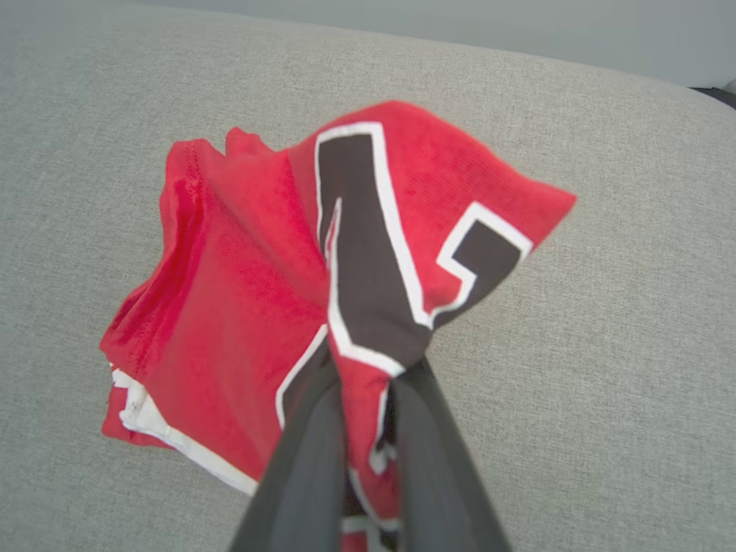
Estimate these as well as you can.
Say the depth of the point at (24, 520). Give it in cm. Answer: around 19.8 centimeters
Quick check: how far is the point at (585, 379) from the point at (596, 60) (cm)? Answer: around 50.5 centimeters
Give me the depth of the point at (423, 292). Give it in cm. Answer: around 7.7 centimeters
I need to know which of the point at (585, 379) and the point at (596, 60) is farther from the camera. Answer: the point at (596, 60)
